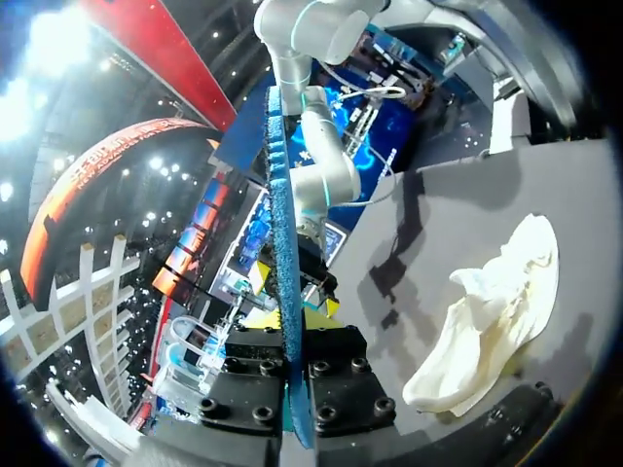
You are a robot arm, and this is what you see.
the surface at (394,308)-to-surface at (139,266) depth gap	4.28 m
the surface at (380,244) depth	0.65 m
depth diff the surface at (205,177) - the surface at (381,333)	5.23 m
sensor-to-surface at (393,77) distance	2.75 m
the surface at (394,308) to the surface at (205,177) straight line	6.43 m
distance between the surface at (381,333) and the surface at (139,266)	6.78 m
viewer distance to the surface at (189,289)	5.70 m
